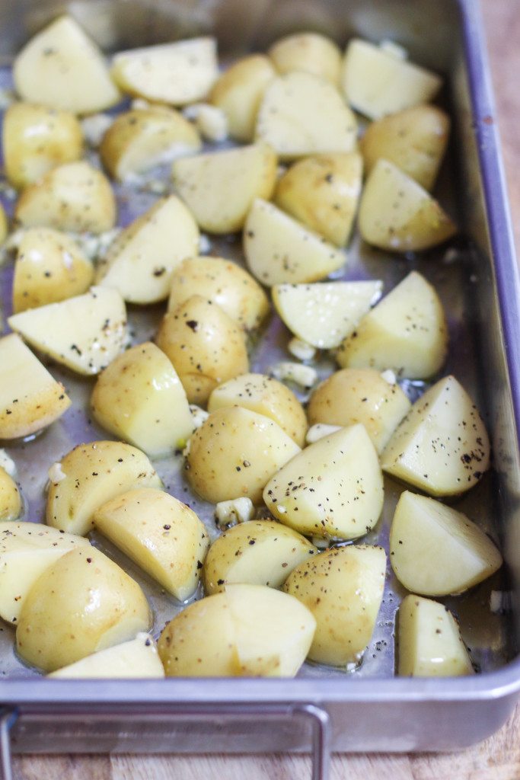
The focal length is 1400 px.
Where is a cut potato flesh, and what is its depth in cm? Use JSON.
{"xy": [439, 443], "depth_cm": 50.5}
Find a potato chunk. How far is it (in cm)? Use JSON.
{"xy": [342, 599], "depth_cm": 45.4}
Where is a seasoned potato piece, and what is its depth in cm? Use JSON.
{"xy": [78, 611], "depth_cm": 44.8}
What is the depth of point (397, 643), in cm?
47.1
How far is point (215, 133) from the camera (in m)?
0.64
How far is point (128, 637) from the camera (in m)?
0.46
